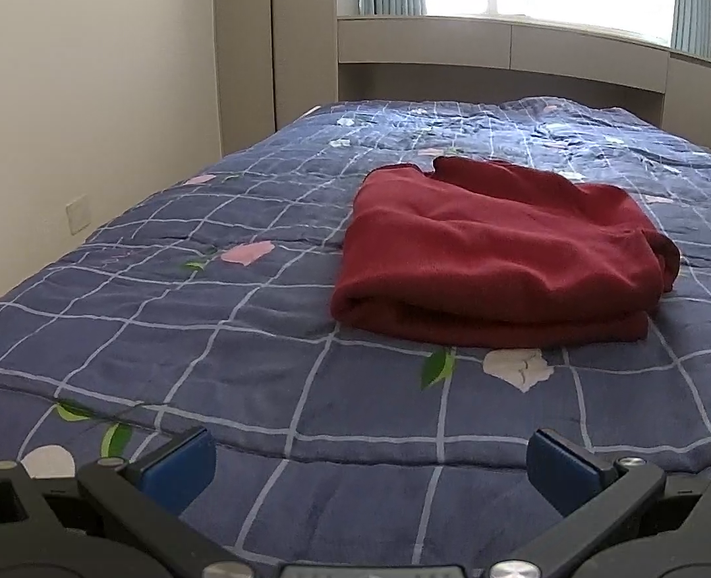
(1) Where in the image do you see a blue checked quilt, and how far from the camera (in millimetres)?
Solution: column 209, row 333, 289 millimetres
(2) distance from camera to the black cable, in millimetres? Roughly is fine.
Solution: no black cable in view
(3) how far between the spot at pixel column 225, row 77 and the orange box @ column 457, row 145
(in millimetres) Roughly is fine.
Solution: orange box not visible
(4) is there a dark red garment here
Solution: yes
(5) Find the cream wall and give the pixel.
Solution: column 4, row 89
